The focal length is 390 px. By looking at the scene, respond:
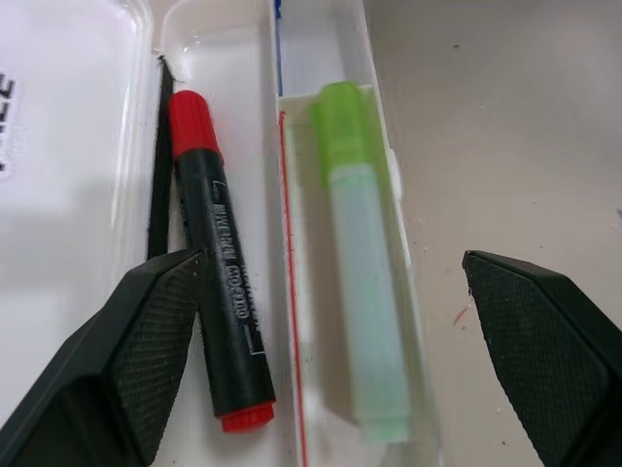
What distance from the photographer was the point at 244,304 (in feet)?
0.431

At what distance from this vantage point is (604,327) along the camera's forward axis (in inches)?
2.49

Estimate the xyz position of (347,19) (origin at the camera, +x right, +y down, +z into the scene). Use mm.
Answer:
(18, -98, 173)

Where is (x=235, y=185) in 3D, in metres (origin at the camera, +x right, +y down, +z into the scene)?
(-0.029, -0.019, 0.153)

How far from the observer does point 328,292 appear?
5.28 inches

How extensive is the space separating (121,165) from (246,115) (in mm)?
54

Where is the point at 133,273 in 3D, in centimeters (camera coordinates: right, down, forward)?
(-3.4, 0.8, 7.5)

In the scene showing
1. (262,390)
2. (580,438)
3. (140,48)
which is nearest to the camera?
(580,438)

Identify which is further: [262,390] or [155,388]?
[262,390]

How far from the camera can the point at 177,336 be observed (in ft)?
0.269

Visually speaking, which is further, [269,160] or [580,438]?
[269,160]

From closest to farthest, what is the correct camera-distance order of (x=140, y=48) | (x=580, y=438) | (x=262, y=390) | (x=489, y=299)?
(x=580, y=438) → (x=489, y=299) → (x=262, y=390) → (x=140, y=48)

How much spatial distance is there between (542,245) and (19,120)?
17.9cm

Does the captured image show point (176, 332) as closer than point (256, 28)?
Yes

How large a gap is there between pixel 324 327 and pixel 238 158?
0.250 feet

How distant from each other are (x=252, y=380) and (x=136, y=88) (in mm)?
124

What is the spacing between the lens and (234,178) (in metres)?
0.154

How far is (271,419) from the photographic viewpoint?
0.402 ft

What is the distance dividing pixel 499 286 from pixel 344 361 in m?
0.058

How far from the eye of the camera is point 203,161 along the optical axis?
0.477 ft

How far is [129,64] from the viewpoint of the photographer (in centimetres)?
15.7

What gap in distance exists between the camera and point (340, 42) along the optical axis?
0.170 metres

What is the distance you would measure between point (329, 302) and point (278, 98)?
86 mm
